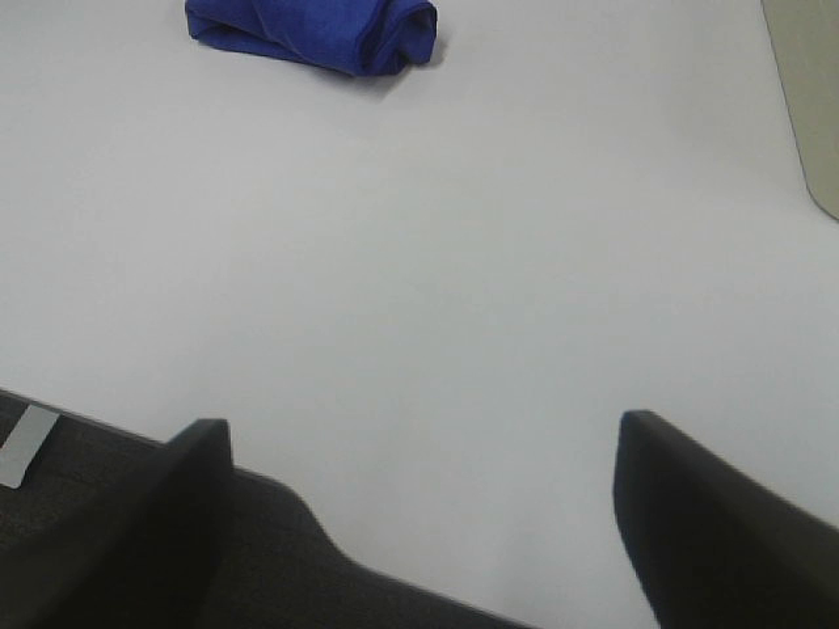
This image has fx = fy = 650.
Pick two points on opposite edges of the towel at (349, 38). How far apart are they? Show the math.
Real span ≈ 17.5 cm
Endpoints: (193, 38), (434, 38)
Span in the image = 434 - 193 = 241 px
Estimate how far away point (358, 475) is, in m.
0.33
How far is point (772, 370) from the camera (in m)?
0.35
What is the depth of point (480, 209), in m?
0.40
